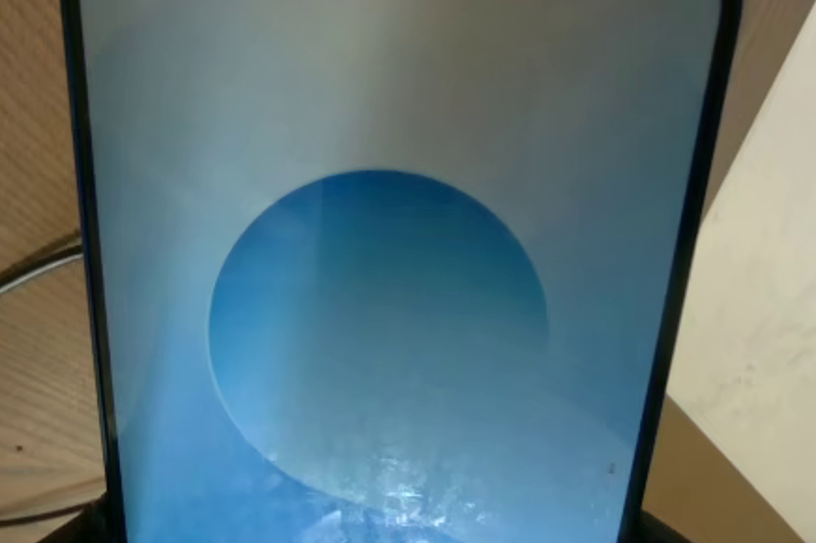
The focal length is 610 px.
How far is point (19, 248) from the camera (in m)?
0.210
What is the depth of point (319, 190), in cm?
7.4
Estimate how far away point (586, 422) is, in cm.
8.1
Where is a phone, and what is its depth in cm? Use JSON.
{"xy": [393, 171], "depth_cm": 7.2}
